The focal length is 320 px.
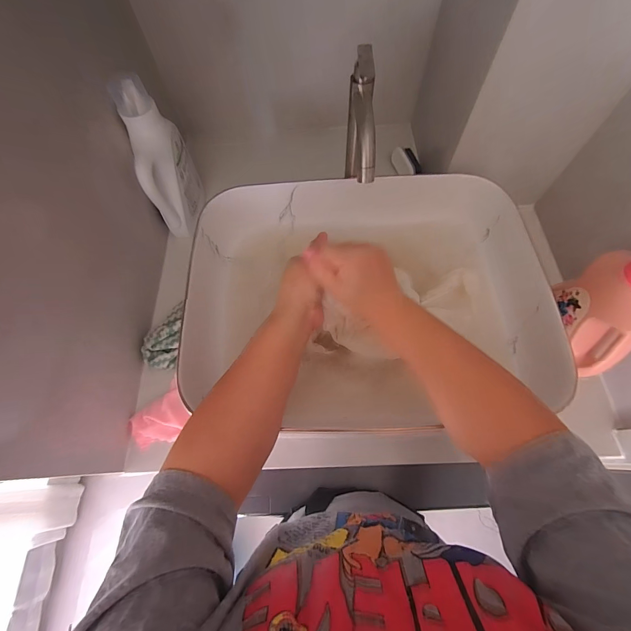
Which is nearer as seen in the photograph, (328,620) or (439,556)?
(328,620)

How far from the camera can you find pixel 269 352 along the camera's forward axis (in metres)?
0.340

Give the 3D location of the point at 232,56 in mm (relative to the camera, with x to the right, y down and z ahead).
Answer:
(-177, -547, 678)

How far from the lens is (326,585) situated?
0.250 meters

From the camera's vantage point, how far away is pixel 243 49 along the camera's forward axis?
0.672 metres

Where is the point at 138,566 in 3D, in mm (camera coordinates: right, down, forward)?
(-123, 175, 224)

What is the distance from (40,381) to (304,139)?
2.427 ft

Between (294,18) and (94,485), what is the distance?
1746 mm

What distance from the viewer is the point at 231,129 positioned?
2.547ft

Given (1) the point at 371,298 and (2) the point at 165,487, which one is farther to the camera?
(1) the point at 371,298

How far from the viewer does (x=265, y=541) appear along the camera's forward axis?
0.340 metres

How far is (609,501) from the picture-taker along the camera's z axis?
0.814 feet

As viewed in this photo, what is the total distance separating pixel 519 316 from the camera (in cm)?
48.5

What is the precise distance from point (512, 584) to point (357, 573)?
0.116m

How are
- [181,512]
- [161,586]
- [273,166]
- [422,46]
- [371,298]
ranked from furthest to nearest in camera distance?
[273,166] > [422,46] > [371,298] > [181,512] > [161,586]

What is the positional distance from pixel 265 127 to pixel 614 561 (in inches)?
35.69

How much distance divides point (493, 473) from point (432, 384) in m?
0.100

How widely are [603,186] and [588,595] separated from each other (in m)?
0.559

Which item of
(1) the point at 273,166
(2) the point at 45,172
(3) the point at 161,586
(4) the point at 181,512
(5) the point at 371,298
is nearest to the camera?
(3) the point at 161,586

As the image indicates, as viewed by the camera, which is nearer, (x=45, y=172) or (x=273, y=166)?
(x=45, y=172)

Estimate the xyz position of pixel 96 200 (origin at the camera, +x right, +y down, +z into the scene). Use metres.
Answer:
(-0.365, -0.192, 0.535)

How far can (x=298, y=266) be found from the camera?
1.147 ft

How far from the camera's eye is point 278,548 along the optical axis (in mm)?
347
